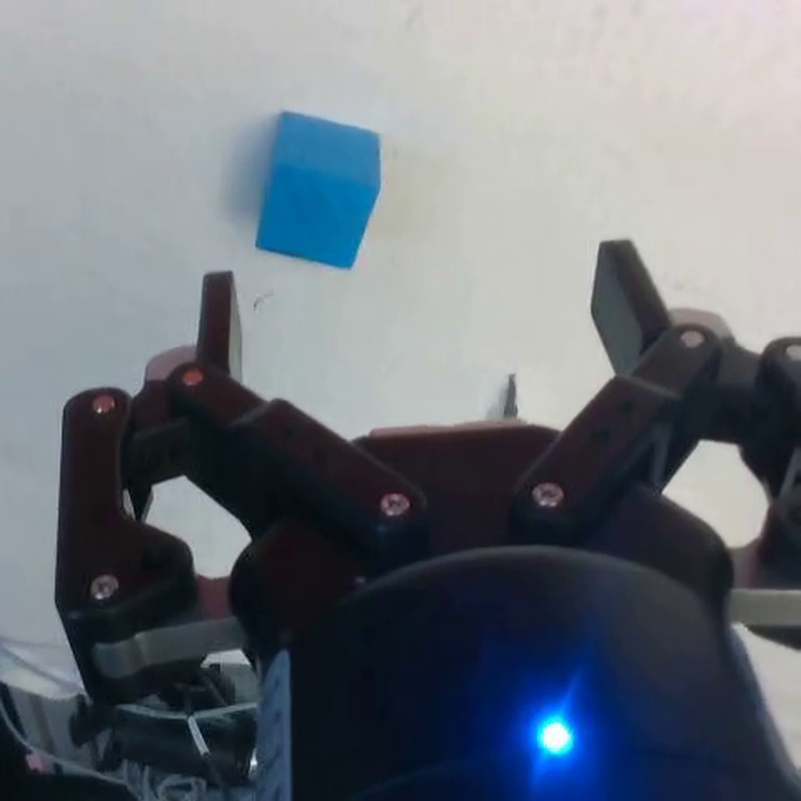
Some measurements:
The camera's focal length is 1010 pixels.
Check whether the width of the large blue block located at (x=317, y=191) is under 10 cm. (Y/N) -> Y
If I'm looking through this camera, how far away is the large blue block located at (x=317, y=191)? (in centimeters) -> 45.7 cm
